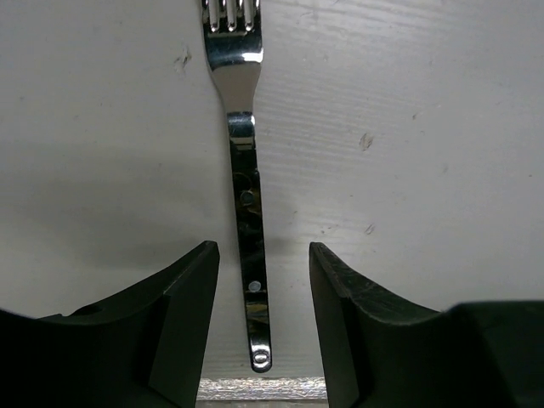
Okay, the spot at pixel (158,164) versus the spot at pixel (443,219): which one's closer to the camera?
a: the spot at pixel (158,164) b: the spot at pixel (443,219)
a
What distance is the spot at pixel (113,136) from the camera at?
a: 56.4 centimeters b: 28.3 centimeters c: 14.2 centimeters d: 7.1 centimeters
c
Does the spot at pixel (347,319) appear closer to the camera than the spot at pixel (298,170) in this picture?
a: Yes b: No
a
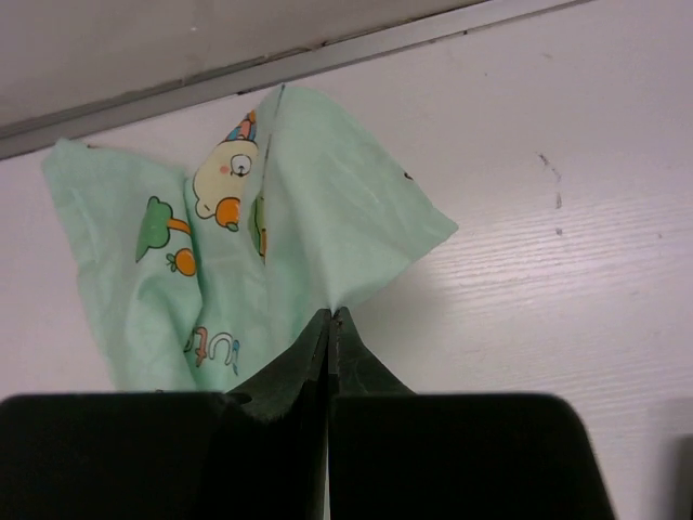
Okay, the spot at pixel (495,200) versus the spot at pixel (36,66): which one's closer to the camera?
a: the spot at pixel (36,66) b: the spot at pixel (495,200)
b
What distance is the spot at pixel (531,366) from the camera at?
a: 27.6 centimeters b: 14.2 centimeters
a
Does the spot at pixel (431,31) appear closer to the camera than the spot at pixel (450,366) in this picture?
a: No b: Yes
a
